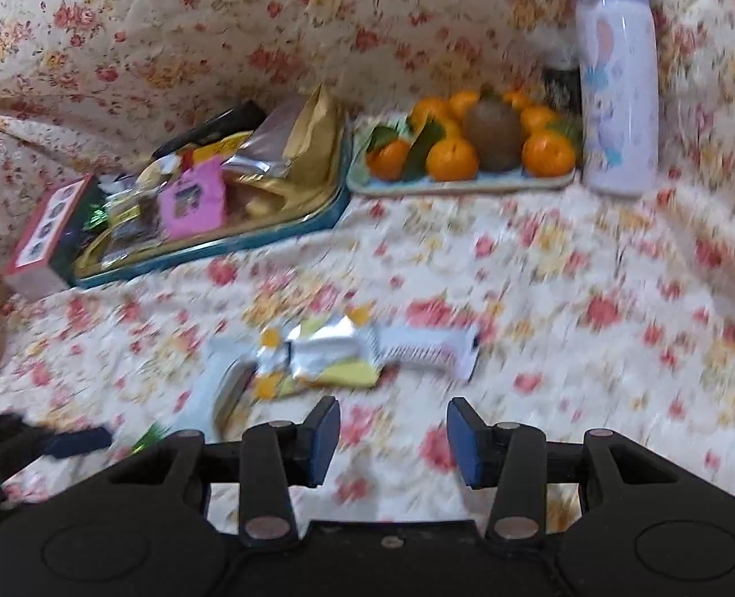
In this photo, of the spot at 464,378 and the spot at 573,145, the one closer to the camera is the spot at 464,378.
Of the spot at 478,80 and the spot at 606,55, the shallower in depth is the spot at 606,55.
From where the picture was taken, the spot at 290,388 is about 24.1cm away.
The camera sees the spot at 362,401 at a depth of 23.3cm.
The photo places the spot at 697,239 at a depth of 22.5cm.
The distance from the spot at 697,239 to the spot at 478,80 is 25.9cm.
